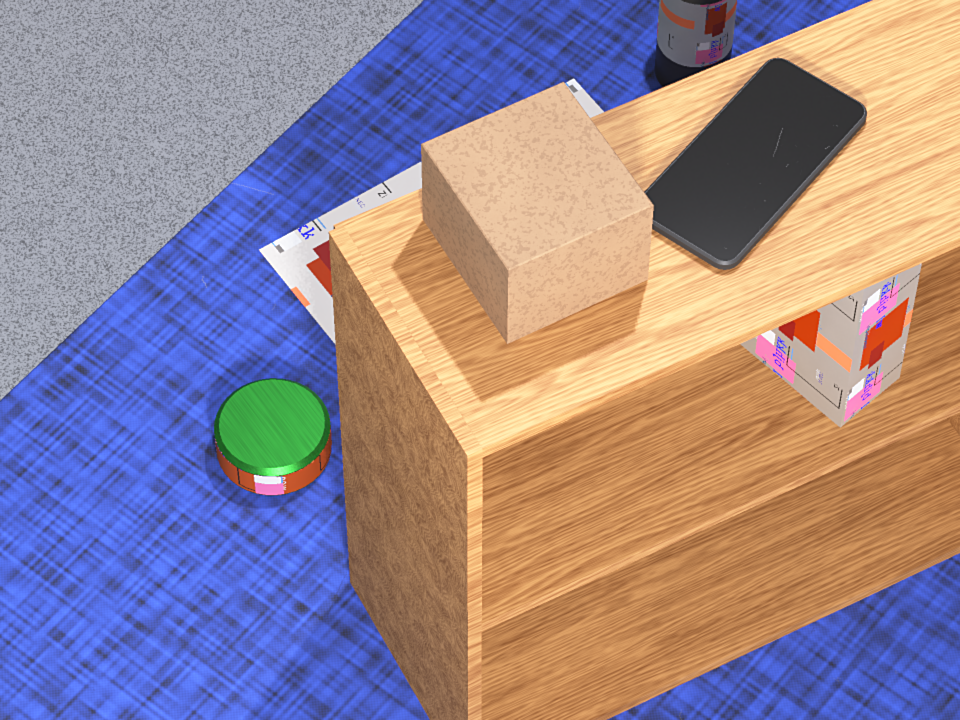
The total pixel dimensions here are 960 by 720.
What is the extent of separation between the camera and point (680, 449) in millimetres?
2154

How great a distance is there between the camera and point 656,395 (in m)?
2.178

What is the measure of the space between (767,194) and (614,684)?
444mm

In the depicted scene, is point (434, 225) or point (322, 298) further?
point (322, 298)

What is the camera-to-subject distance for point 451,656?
7.045 feet

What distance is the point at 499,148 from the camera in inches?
76.22

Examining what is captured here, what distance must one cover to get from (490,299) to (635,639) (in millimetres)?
448

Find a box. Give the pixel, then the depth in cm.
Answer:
(536,211), 191.0 cm

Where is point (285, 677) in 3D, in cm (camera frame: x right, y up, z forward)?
(-13.7, -22.4, 230.4)

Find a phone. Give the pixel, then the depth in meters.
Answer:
[752,162], 2.016 meters

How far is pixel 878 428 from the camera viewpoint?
2.164 metres

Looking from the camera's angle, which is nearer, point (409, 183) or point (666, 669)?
point (666, 669)

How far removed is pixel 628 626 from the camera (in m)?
2.316

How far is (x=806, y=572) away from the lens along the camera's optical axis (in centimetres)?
234.1

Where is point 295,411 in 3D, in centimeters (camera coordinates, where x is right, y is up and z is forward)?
(-13.5, -3.8, 238.8)

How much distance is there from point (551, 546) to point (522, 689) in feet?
0.682

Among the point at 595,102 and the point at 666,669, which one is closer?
the point at 666,669

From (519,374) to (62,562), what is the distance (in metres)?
0.547

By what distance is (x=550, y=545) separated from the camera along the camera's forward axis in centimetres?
211.3
